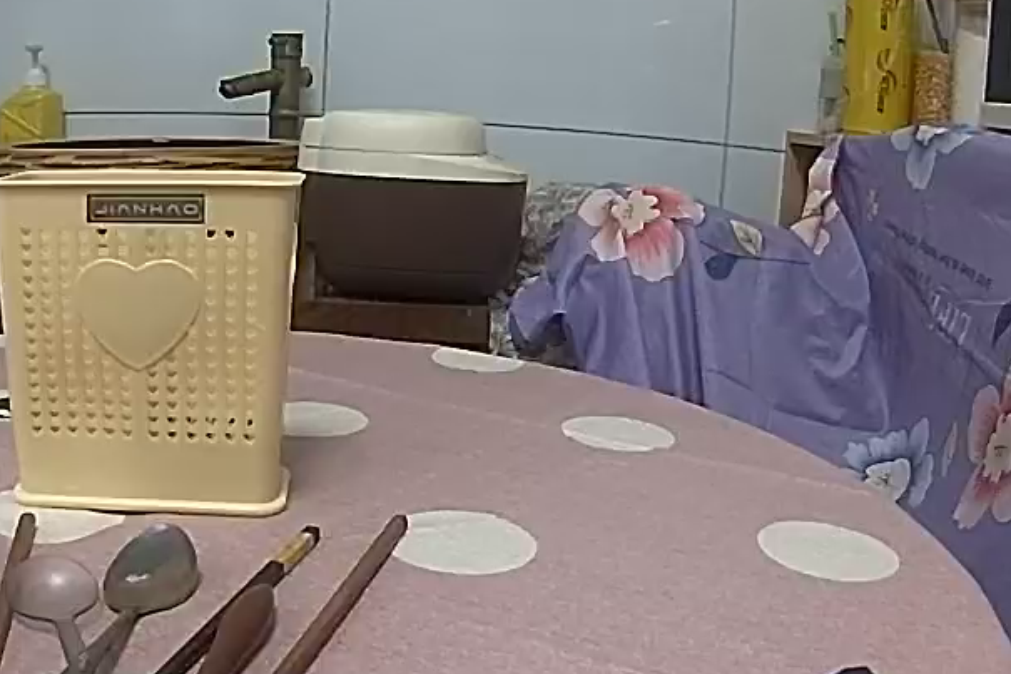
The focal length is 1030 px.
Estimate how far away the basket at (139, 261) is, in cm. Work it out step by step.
Actual span ~ 13.2 cm
Edge pixels: (5, 322), (287, 330)
Span in the image = sqrt((287 - 5)**2 + (330 - 322)**2) = 282 px
Depth = focal length * actual span / span in the image = 1030 * 13.2 / 282 = 48.2 cm
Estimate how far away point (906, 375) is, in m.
1.024
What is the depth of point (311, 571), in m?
0.428
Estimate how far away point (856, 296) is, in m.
1.079
